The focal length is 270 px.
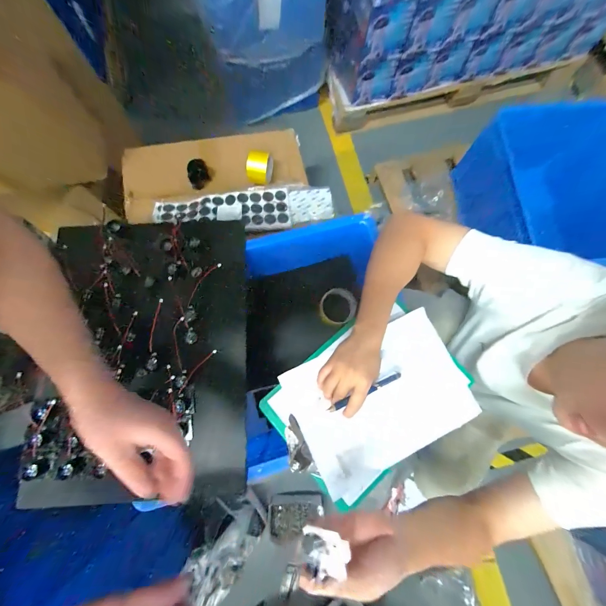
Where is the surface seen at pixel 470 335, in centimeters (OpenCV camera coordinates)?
(37.6, 7.3, 60.3)

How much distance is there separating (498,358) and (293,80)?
131.6cm

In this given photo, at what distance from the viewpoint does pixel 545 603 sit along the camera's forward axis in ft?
2.960

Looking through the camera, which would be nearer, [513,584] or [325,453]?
[325,453]

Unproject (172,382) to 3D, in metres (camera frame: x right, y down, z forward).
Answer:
(-0.222, 0.134, 0.455)

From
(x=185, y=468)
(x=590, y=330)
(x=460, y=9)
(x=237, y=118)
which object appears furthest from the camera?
(x=237, y=118)

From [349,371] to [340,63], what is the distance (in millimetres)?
1265

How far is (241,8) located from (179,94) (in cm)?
46.6

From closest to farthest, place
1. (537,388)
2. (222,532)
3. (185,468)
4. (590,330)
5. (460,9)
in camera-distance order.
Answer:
(185,468) < (590,330) < (537,388) < (222,532) < (460,9)

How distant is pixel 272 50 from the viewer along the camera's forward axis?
105.0 centimetres

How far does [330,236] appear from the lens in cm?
56.3

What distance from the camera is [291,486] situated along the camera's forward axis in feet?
3.166

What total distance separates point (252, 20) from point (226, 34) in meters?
0.118

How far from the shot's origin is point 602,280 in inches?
16.48

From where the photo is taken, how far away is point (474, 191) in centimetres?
102.6

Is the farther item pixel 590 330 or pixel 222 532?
pixel 222 532

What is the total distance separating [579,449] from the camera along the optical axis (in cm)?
41.4

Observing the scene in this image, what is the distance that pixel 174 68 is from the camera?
1.131 metres

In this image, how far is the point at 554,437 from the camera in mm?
460

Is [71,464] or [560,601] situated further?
[560,601]

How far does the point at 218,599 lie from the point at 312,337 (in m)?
0.881

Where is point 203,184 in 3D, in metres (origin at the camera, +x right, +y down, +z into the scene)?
(-0.316, -0.378, 0.854)

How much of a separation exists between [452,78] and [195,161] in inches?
46.99
